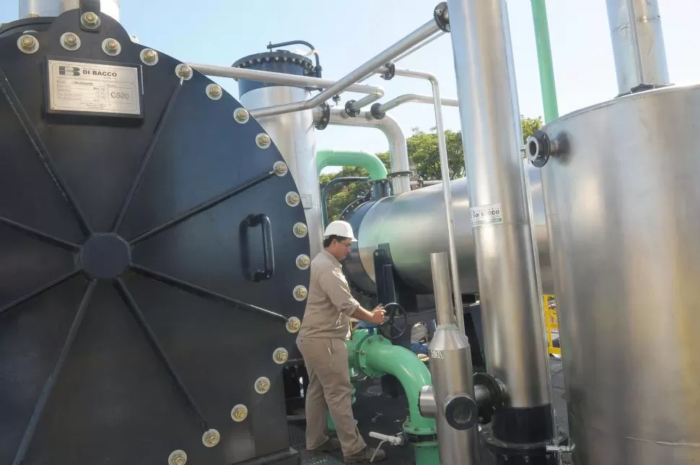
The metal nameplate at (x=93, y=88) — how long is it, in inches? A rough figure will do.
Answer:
In real life, the metal nameplate at (x=93, y=88) is about 16 in long.
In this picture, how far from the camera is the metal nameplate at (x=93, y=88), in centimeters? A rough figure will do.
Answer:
The z-distance from the camera to the metal nameplate at (x=93, y=88) is 343 cm.
